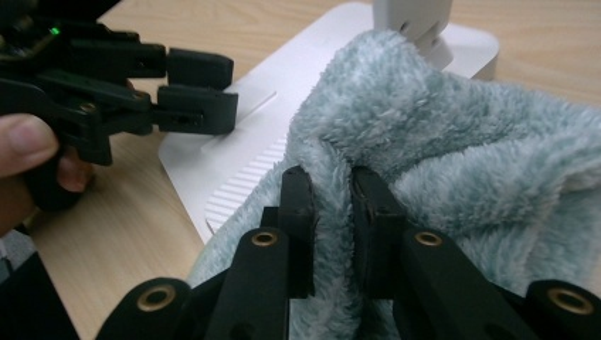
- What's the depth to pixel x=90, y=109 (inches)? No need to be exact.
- 5 in or so.
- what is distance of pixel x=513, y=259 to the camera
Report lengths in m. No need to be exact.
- 0.08 m or so.
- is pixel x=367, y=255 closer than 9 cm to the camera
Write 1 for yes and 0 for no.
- 1
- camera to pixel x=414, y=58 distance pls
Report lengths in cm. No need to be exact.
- That's 8 cm.
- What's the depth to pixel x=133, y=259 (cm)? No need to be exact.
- Pixel x=133, y=259 sits about 16 cm away.
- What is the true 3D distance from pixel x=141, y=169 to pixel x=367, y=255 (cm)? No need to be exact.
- About 18 cm.
